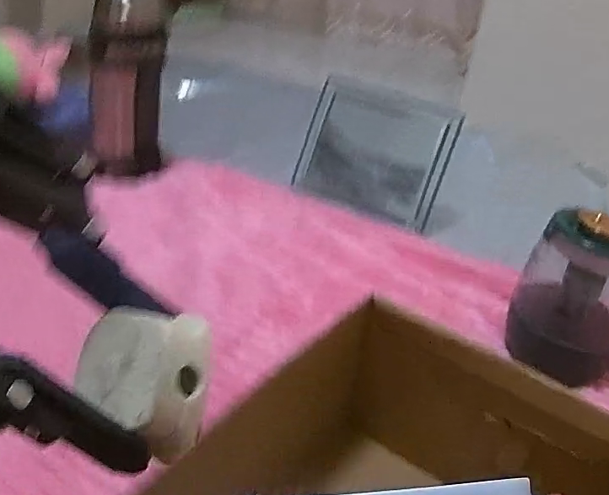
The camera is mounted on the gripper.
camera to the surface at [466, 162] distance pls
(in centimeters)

The camera is 112.5 cm from the surface at [466, 162].

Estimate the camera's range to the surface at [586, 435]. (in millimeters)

It's about 366 mm away.

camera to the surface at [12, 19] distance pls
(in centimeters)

Close to 189.7 cm.

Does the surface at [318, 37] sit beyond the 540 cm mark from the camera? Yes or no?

No.

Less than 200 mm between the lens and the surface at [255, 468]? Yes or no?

No.

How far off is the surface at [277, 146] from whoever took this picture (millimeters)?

About 1096 mm.

